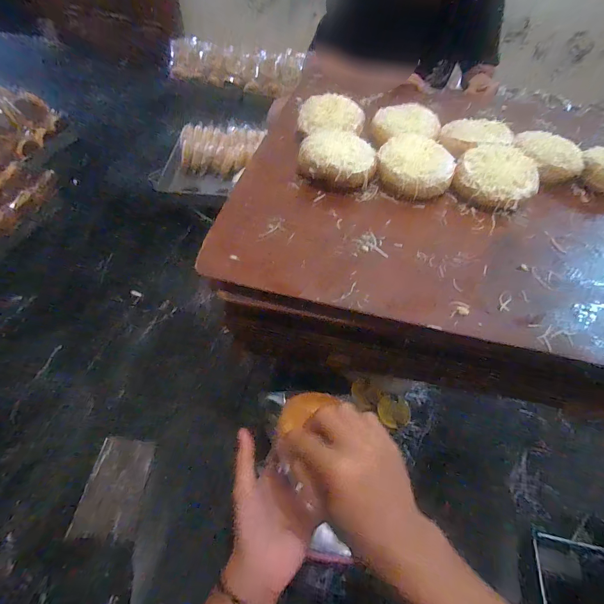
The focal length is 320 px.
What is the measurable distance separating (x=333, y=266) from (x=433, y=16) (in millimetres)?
894

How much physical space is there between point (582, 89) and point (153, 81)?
2.246m

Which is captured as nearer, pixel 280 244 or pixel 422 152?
pixel 280 244

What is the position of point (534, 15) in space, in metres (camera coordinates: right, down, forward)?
(1.093, -1.345, 1.505)

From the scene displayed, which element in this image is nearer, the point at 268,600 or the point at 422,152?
the point at 268,600

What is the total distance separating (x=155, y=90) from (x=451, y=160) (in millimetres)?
1871

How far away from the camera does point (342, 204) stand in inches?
15.67

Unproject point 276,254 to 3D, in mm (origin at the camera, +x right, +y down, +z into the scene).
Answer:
(-27, -51, 341)

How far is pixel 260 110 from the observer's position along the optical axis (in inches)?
69.53

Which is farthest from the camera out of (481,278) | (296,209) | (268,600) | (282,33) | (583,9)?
(282,33)

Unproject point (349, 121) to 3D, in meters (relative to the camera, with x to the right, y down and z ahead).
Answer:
(0.067, -0.256, 0.454)

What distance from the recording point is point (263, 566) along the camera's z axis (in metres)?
0.282

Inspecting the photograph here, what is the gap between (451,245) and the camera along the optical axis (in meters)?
0.366

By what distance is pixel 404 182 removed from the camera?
397mm

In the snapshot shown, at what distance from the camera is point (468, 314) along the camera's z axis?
310 millimetres

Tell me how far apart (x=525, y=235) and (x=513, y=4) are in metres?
1.859

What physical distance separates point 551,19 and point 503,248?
6.349 ft

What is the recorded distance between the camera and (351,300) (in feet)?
1.024

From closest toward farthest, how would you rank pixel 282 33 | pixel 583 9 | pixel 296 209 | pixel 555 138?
pixel 296 209, pixel 555 138, pixel 583 9, pixel 282 33

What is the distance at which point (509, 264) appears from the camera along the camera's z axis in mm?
358

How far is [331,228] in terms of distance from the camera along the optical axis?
371mm

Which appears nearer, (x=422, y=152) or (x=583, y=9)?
(x=422, y=152)

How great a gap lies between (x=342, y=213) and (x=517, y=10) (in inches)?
76.61
